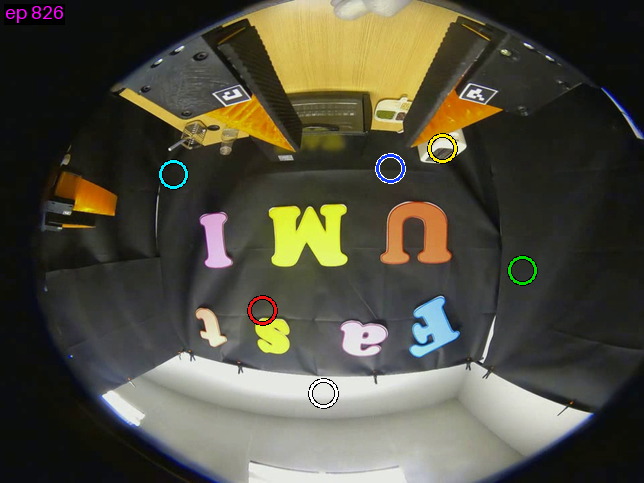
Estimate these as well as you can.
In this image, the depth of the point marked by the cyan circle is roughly 0.884 m.
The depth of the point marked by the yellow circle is 0.526 m.
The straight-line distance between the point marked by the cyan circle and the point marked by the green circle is 1.666 m.
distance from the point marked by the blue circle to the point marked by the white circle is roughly 1.390 m
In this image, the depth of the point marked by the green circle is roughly 0.533 m.
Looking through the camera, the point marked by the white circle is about 0.970 m away.
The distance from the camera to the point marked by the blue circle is 0.758 m.
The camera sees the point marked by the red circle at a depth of 0.960 m.
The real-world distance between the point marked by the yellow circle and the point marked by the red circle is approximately 1.055 m.
